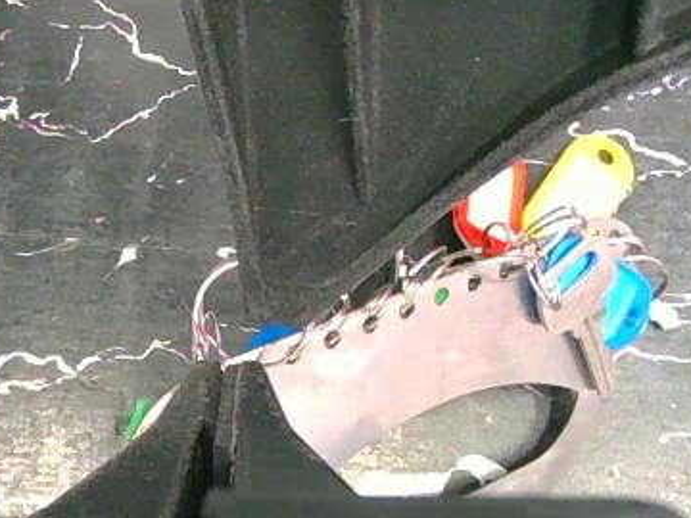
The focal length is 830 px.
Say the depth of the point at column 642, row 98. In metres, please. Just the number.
0.278
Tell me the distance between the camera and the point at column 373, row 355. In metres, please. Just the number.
0.196
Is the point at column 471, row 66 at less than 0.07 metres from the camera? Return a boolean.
false
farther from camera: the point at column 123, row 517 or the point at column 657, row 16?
point at column 657, row 16
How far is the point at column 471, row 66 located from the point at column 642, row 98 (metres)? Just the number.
0.174
